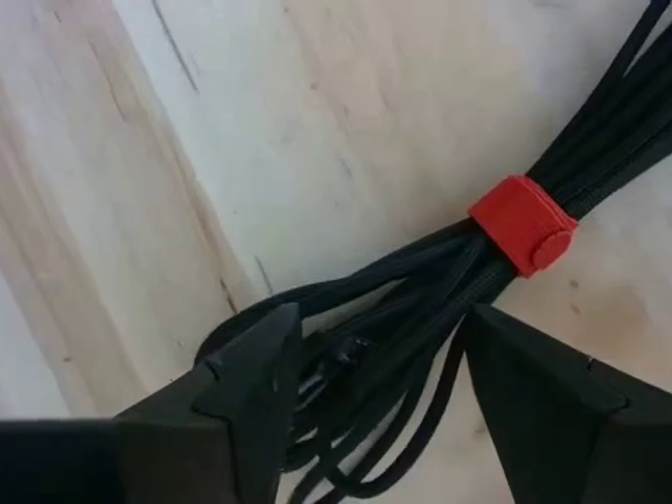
Query: I'm wondering how far the spot at pixel x=627, y=413 is from the spot at pixel x=10, y=139. (Unit: mm) A rough figure will do.
Result: 173 millimetres.
Query: distance from camera to the spot at pixel x=415, y=88, in mm? A rough figure will do.
Result: 121 millimetres.
Query: What's the depth of the spot at pixel x=627, y=413 in this frame, in mm? A rough figure will do.
Result: 59 millimetres.
Query: The spot at pixel x=10, y=139 is further than the spot at pixel x=339, y=480 by how much, in mm? A rough figure will do.
Result: 23 millimetres.
Query: Check: the spot at pixel x=251, y=114 nearer than 80 millimetres to camera? Answer yes or no.
Result: No.
Query: Straight-line distance, the spot at pixel x=160, y=126 to the spot at pixel x=415, y=88, in mm? A rough figure will do.
Result: 74 millimetres.
Query: distance from camera to the spot at pixel x=3, y=402, in mm? A rough figure will do.
Result: 145 millimetres.
